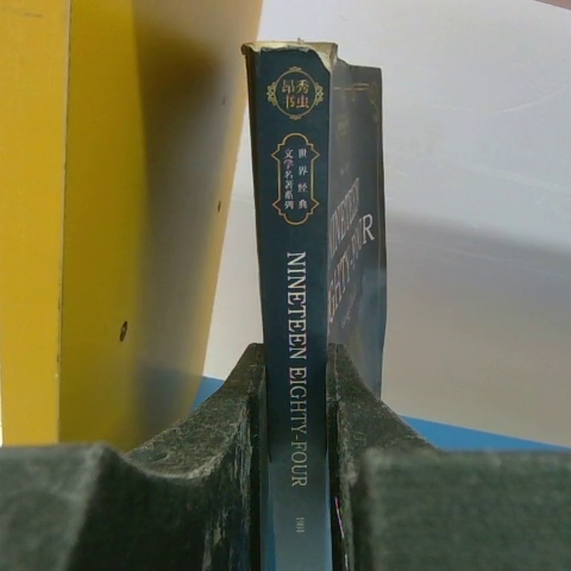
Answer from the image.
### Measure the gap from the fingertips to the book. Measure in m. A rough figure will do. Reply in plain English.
roughly 0.07 meters

